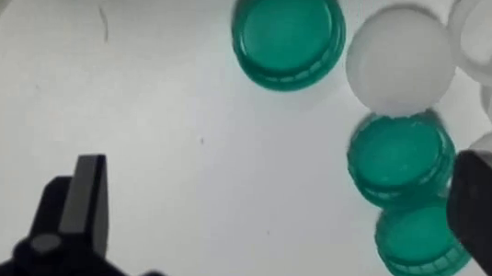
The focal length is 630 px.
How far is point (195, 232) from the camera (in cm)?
26.6
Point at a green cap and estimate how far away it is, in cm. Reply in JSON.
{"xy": [287, 22], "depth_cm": 22.9}
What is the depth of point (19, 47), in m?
0.230
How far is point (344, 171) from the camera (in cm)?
25.9
